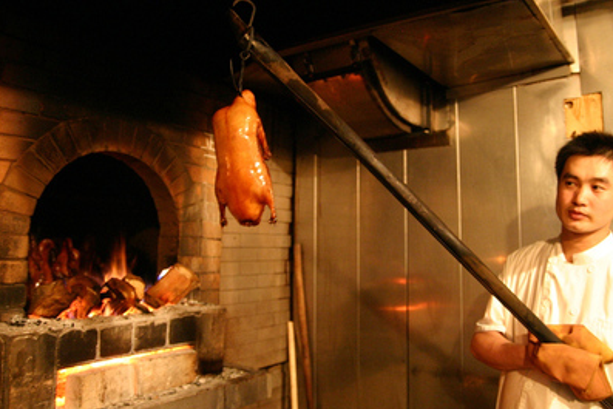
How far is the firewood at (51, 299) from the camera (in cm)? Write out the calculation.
Edge pixels: (31, 298), (74, 298)
Real size: about 21.9 cm
Size in pixels = 74 - 31 = 43 px
Focal length: about 450 px
Distance from the camera = focal length * real size / size in pixels = 450 * 21.9 / 43 = 229.2 cm
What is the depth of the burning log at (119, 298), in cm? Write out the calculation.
Edge pixels: (107, 281), (130, 308)
Real size: about 20.9 cm
Size in pixels = sqrt((130 - 107)^2 + (308 - 281)^2) = 35 px
Distance from the camera = focal length * real size / size in pixels = 450 * 20.9 / 35 = 268.7 cm
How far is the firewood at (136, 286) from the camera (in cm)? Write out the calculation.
Edge pixels: (126, 275), (143, 298)
Real size: about 17.9 cm
Size in pixels = sqrt((143 - 126)^2 + (298 - 275)^2) = 29 px
Distance from the camera = focal length * real size / size in pixels = 450 * 17.9 / 29 = 277.8 cm
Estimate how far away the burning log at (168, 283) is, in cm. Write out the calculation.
Edge pixels: (149, 305), (191, 270)
Real size: about 33.7 cm
Size in pixels = sqrt((191 - 149)^2 + (305 - 270)^2) = 55 px
Distance from the camera = focal length * real size / size in pixels = 450 * 33.7 / 55 = 275.7 cm
